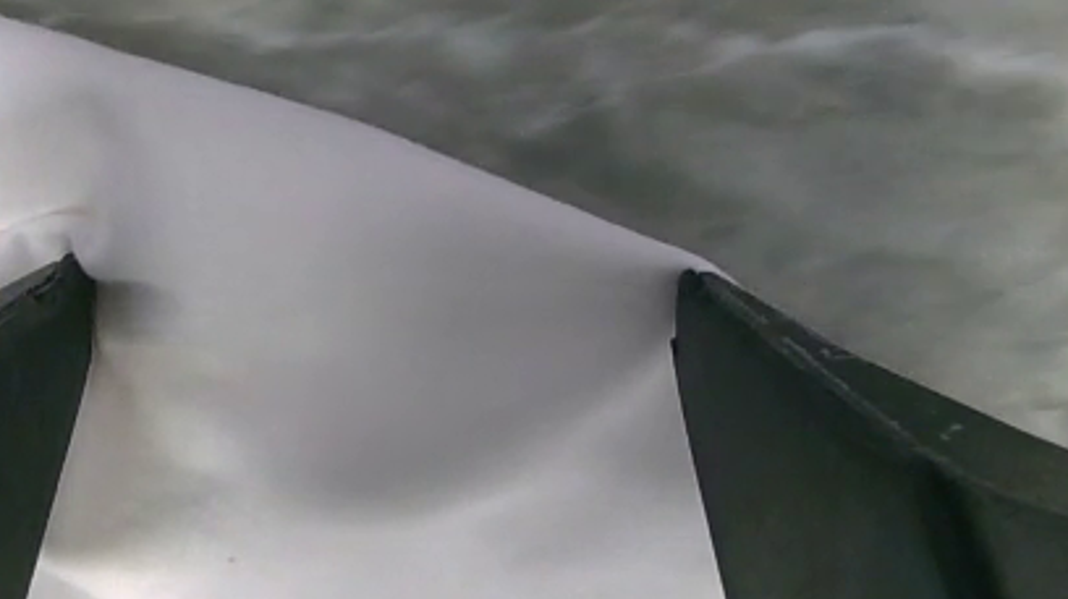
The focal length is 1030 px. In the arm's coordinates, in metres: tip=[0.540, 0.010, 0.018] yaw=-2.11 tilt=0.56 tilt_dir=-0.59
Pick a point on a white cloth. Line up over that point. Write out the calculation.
White cloth: at (349, 448)
Where the gripper would land: (383, 266)
Offset right in the picture ≈ -0.005 m
Offset up in the picture ≈ -0.031 m
Picture right, in the arm's axes = (cos(yaw), sin(yaw)) = (cos(-2.11), sin(-2.11)) = (-0.513, -0.858)
Picture up, in the arm's axes = (-sin(yaw), cos(yaw)) = (0.858, -0.513)
Move = offset right × picture right + offset up × picture up = -0.005 × (-0.513, -0.858) + (-0.031) × (0.858, -0.513) = (-0.024, 0.020) m
New position = tip + move = (0.540, 0.010) + (-0.024, 0.020) = (0.516, 0.030) m
Distance to move = √((-0.024)² + 0.020²) = 0.031 m
Lined up before moving (within 0.02 m)? 0.031 ≥ 0.02, so no
